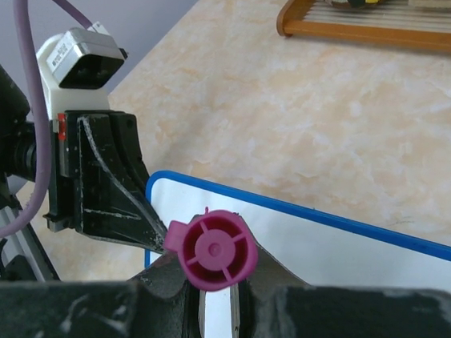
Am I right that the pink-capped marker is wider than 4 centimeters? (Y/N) N
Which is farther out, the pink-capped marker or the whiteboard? whiteboard
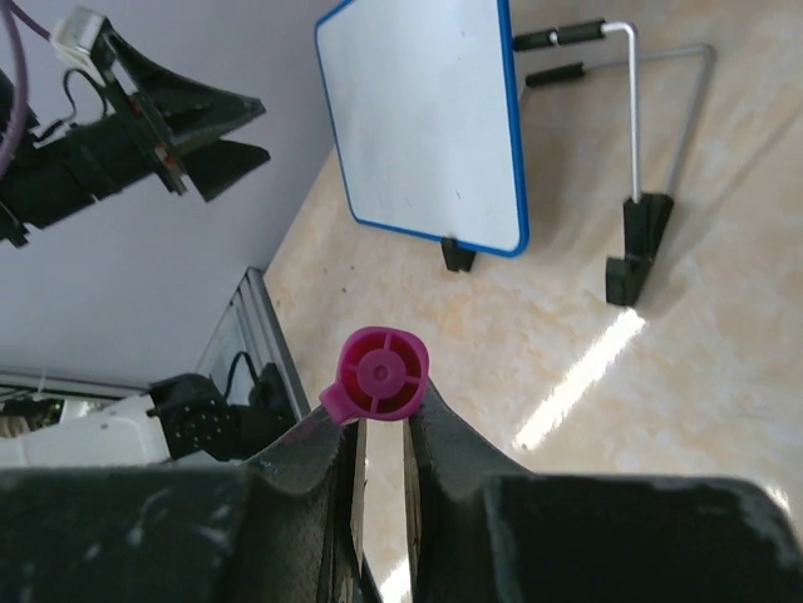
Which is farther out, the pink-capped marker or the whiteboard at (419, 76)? whiteboard
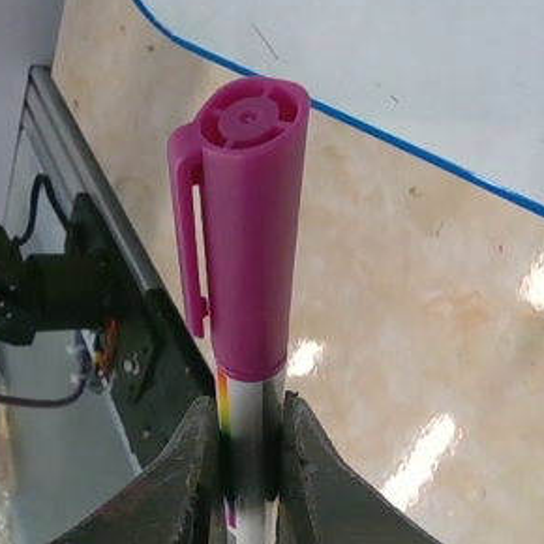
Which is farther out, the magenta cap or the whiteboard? whiteboard
